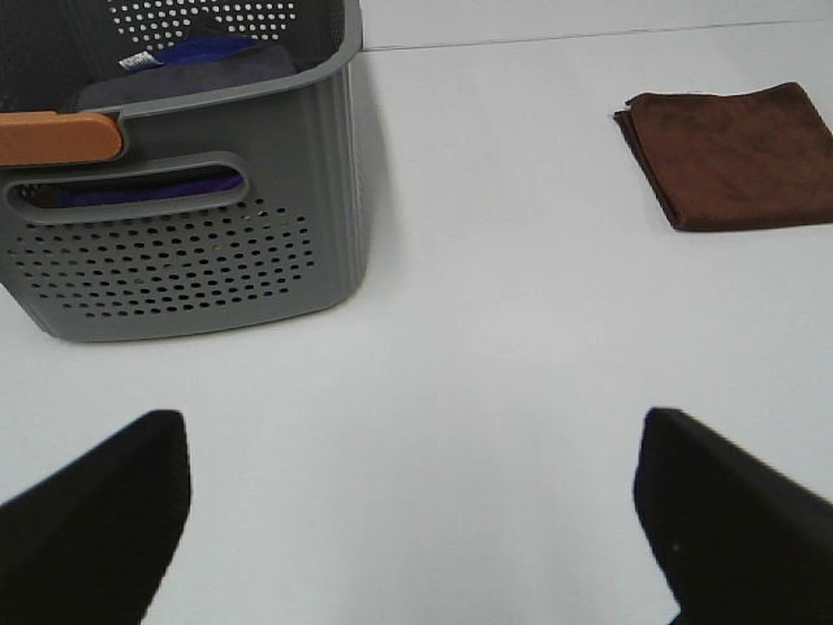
Should the end effector go left or right so it's aligned with the orange handle at x=59, y=134?
A. left B. right
Answer:
A
how far ahead of the gripper tips is the orange handle at x=59, y=134 along its axis
A. 19.1 cm B. 41.3 cm
Answer:
A
